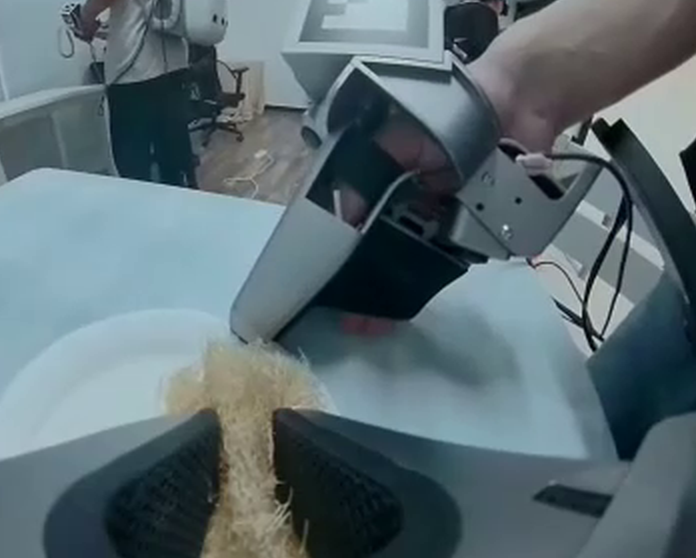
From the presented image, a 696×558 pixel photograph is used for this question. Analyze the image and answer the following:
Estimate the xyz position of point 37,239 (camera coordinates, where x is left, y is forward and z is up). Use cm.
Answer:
(24.4, 15.4, 3.0)

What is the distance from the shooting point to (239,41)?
10.556ft

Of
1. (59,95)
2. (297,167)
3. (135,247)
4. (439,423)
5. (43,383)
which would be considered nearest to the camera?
(43,383)

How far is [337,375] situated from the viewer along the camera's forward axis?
15.6 centimetres

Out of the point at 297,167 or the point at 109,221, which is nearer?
the point at 109,221

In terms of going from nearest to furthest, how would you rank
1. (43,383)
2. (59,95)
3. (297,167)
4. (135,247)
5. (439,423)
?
1. (43,383)
2. (439,423)
3. (135,247)
4. (59,95)
5. (297,167)

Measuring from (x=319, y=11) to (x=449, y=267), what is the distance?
13.8 centimetres

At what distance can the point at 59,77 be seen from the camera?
1076 mm

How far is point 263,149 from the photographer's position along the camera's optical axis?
260.7 cm

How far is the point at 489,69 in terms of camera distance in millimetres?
109

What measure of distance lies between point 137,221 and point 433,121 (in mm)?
229

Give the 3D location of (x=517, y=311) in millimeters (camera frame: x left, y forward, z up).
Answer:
(-129, 235, -25)

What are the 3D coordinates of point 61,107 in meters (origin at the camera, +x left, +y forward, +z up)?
(1.218, 0.802, 0.793)

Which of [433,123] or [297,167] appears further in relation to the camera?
[297,167]

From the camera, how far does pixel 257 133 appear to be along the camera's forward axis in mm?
2937

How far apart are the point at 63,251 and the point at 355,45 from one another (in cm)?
23.4

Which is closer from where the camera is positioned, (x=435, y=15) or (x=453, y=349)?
(x=435, y=15)

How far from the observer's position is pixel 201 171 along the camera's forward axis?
2.006 metres

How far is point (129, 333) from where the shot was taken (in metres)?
0.124

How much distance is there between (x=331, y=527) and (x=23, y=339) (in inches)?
6.98

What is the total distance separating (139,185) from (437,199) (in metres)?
0.282

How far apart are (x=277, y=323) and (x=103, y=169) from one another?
8.088ft

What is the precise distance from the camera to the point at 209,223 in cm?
22.5
